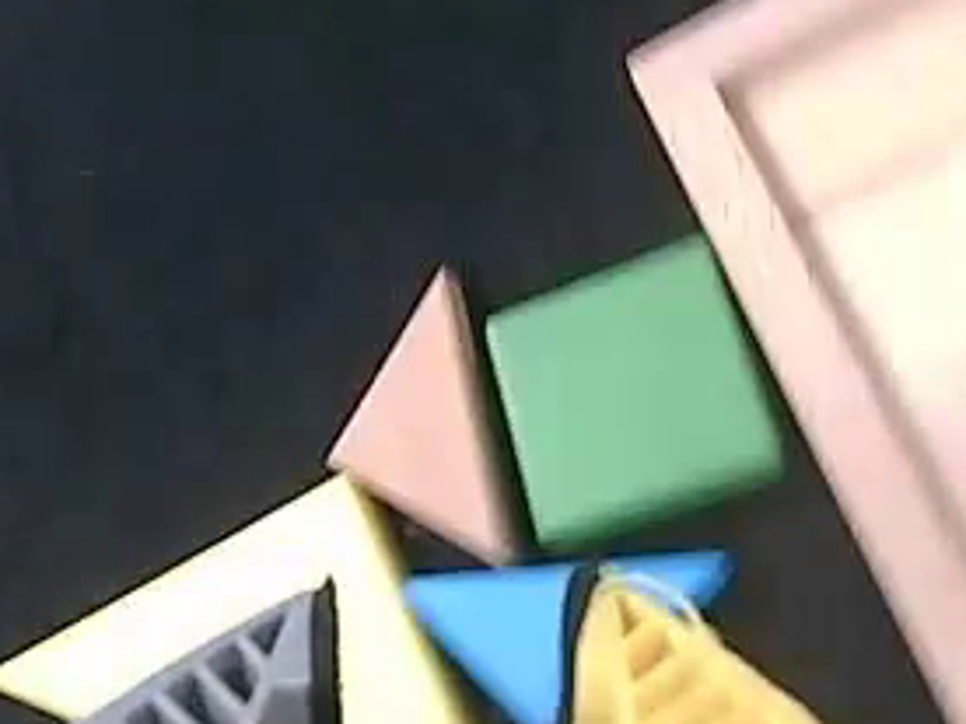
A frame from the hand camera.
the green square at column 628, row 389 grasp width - 0.037 meters
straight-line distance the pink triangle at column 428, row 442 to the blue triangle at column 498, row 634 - 0.032 meters
